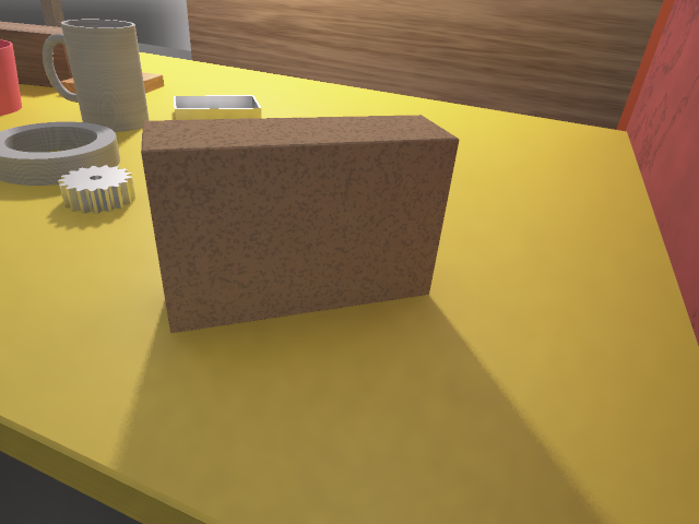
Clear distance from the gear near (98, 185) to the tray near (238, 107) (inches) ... 7.5 in
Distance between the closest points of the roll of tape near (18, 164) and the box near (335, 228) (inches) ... 7.8 in
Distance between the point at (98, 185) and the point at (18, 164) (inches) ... 3.5 in
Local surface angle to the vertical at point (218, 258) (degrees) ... 0 deg
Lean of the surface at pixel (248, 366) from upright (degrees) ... 90 deg
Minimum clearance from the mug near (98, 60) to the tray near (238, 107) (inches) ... 1.2 in
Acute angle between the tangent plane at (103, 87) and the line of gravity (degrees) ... 0 deg
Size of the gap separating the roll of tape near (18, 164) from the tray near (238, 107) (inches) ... 4.2 in
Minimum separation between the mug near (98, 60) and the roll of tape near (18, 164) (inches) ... 1.8 in
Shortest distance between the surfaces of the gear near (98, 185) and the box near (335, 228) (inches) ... 4.9 in
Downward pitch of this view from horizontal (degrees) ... 32 deg
